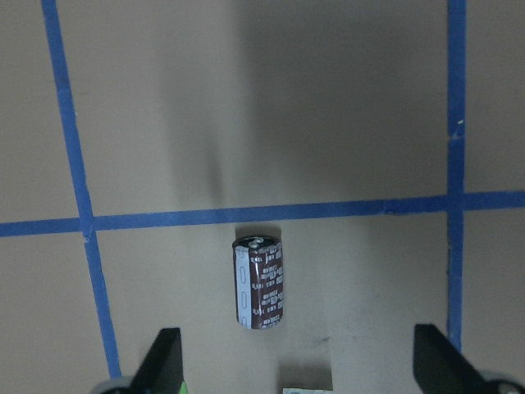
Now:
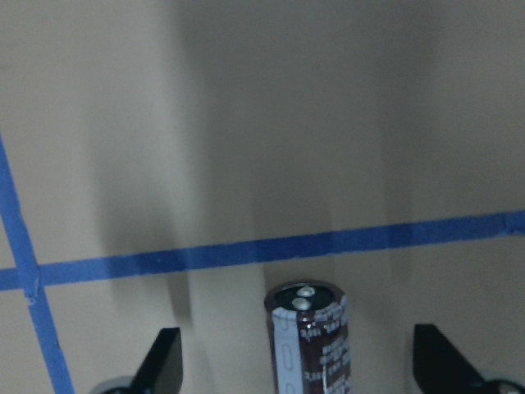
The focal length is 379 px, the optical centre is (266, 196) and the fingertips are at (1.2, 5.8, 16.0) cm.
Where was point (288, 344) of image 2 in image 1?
[243, 266]
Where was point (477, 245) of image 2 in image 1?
[366, 218]
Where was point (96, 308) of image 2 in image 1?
[128, 247]
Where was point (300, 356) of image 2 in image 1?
[250, 274]
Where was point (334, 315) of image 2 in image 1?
[271, 251]
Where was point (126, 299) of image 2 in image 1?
[148, 242]
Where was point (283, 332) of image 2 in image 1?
[241, 259]
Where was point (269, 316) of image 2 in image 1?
[234, 251]
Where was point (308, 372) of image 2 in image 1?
[253, 283]
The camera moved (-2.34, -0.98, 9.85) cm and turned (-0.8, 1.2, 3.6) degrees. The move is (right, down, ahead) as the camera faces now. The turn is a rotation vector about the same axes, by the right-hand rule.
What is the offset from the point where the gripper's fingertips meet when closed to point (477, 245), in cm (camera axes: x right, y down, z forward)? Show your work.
Same point in image 1: (366, 218)
Lens distortion: small
With the camera's turn undone = (366, 218) rotated by (0.8, -1.2, -3.6) degrees = (359, 207)
Shift in x = 359 − 477 = -118 px
Pixels from centre = 359 − 266 = 93 px
Depth = (focal length × move right − pixels from centre × move ahead) ÷ shift = (379 × (-2.34) − 93 × 9.85) ÷ (-118) = (-886.86 − 916.05) ÷ (-118) = -1802.91 ÷ (-118) = 15.3 cm
Right of the camera = (x − centre x) × depth ÷ focal length = (477 − 266) × 15.3 ÷ 379 = 8.5 cm
Down from the camera = (y − centre y) × depth ÷ focal length = (245 − 196) × 15.3 ÷ 379 = 2.0 cm
From the fingertips = (right, down, depth) − fingertips = (8.5, 2.0, 15.3) − (1.2, 5.8, 16.0) = (7.3, -3.8, -0.7) cm
If I closed now, would that point be between the fingertips? no
